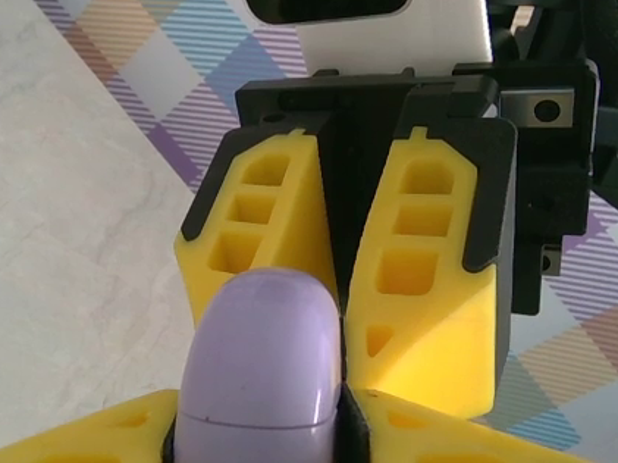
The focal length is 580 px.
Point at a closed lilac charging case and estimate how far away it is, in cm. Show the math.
Location: (254, 379)
Edge pixels: (177, 408), (334, 417)
Span in the image = √((334 − 177)² + (417 − 408)²) = 157 px
Physical span ≈ 1.9 cm
Distance = focal length × physical span / span in the image = 580 × 1.9 / 157 = 7.0 cm
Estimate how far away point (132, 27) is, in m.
0.750
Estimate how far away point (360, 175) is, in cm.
16.0
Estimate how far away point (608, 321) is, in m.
0.686
